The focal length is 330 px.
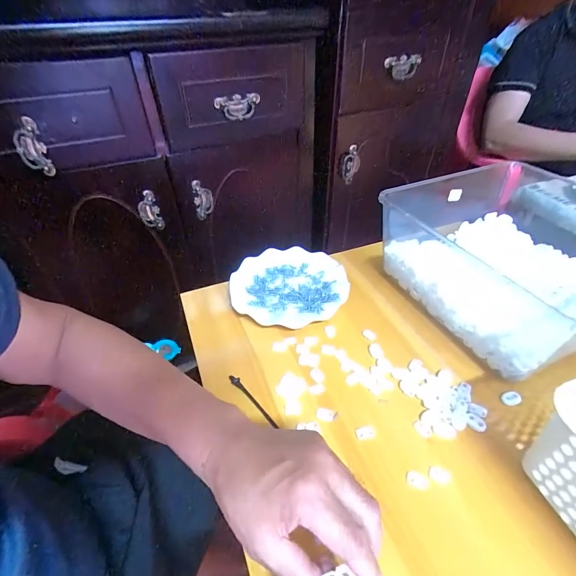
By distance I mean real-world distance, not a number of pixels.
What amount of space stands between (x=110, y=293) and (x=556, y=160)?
3.715 ft

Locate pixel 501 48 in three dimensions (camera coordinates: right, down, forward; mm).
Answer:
(830, -931, 1282)

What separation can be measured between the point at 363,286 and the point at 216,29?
466 mm

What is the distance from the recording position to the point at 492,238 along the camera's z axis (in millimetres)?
587

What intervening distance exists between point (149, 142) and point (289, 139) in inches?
11.19

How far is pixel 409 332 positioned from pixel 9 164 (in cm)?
69.8

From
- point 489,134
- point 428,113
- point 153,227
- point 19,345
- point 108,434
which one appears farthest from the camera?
point 489,134

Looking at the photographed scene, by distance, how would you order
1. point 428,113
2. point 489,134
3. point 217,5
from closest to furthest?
point 217,5, point 428,113, point 489,134

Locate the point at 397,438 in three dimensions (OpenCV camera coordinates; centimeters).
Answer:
(11.8, 16.2, 35.6)

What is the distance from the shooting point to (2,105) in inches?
19.22

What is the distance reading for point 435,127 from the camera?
34.89 inches

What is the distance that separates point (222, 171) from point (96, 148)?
231mm

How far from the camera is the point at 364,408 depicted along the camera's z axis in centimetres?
38.3

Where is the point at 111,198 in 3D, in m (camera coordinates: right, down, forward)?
(-0.342, -0.174, 0.639)

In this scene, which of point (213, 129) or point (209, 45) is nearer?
point (209, 45)

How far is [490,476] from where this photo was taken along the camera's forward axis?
0.325 metres

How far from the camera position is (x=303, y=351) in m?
0.449

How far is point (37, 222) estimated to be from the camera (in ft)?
1.951

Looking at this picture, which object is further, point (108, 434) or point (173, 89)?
point (173, 89)

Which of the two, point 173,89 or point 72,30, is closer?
point 72,30

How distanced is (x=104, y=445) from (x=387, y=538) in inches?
13.67

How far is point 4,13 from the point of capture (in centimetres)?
44.2

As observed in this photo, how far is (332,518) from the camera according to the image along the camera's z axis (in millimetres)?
210
